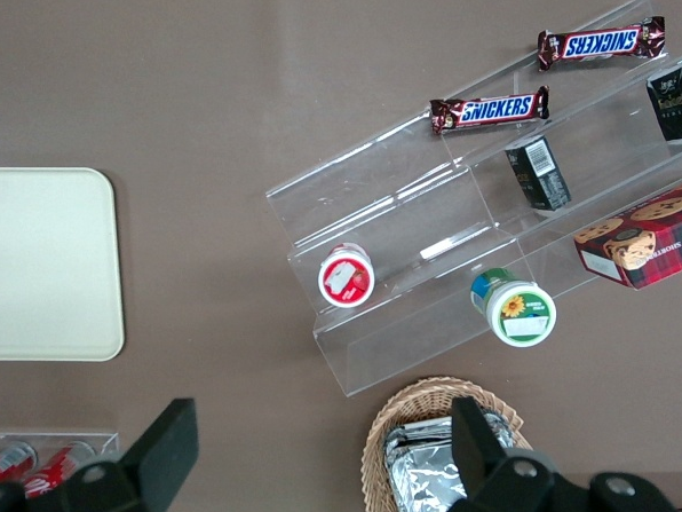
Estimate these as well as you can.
[INFO] the surface at (659, 245) depth value: 34.0 centimeters
[INFO] the surface at (475, 112) depth value: 50.3 centimeters
[INFO] the surface at (647, 264) depth value: 34.3 centimeters
[INFO] the surface at (398, 217) depth value: 56.8 centimeters
